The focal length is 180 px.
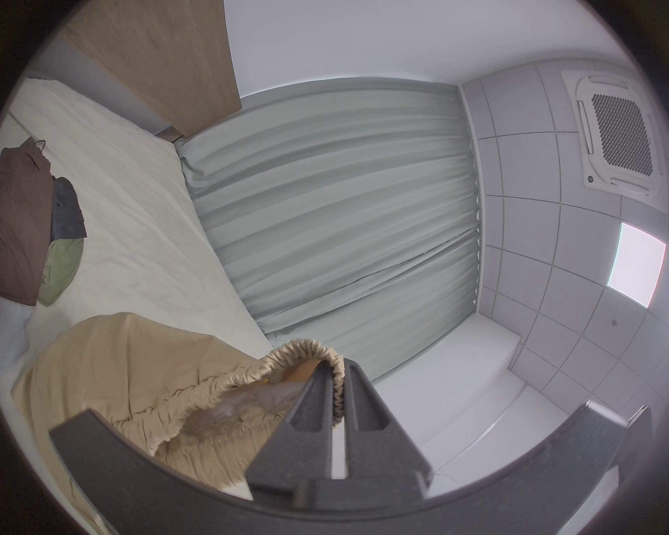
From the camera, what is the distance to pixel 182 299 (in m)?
0.54

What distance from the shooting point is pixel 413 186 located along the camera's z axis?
1325mm

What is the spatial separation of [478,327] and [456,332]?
0.35 meters

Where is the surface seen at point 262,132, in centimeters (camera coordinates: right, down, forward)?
(-43.0, -81.1, 87.8)

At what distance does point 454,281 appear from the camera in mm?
1854

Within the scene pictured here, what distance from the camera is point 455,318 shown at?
2.10 meters

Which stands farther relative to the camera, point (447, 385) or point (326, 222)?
point (447, 385)

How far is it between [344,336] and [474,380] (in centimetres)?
165.0

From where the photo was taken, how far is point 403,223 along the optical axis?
4.628ft

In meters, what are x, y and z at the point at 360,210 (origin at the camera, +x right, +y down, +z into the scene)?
(0.182, -0.416, 1.263)

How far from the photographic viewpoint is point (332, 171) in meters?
1.11

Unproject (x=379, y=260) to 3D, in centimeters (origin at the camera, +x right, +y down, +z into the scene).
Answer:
(36.7, -6.7, 145.8)

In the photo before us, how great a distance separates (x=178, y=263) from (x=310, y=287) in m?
0.89

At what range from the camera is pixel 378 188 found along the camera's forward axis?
1248 mm

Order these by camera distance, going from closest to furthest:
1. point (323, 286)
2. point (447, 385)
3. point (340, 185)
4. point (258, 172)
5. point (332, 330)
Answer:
point (258, 172) < point (340, 185) < point (323, 286) < point (332, 330) < point (447, 385)

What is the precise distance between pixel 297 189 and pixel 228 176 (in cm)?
43.8

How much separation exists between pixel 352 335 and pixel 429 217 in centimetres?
127.2

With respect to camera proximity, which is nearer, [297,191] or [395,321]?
[297,191]

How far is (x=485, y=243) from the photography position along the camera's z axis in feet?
5.93

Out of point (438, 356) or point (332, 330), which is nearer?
point (332, 330)

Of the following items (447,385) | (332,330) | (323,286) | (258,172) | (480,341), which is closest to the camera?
(258,172)

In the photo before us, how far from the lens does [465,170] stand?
145.3cm

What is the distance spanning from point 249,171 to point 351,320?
1355 mm
